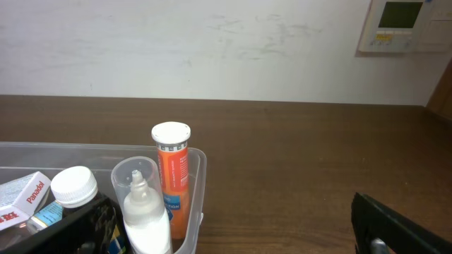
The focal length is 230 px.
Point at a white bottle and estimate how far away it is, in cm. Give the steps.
Pixel: (146, 221)
Endpoints: (124, 214), (165, 210)
Apparent span = sqrt((165 - 124)^2 + (214 - 210)^2) = 41 px
True span ≈ 2.9 cm
Distance from the camera = focal length * true span / apparent span = 230 * 2.9 / 41 = 16.3 cm
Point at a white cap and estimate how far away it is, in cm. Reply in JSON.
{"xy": [74, 183], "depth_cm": 18.2}
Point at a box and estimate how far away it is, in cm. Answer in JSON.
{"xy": [22, 191], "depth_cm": 23.6}
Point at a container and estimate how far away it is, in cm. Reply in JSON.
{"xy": [27, 158], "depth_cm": 25.8}
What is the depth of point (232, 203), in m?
0.32
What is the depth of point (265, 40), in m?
0.54
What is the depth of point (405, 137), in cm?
48.2
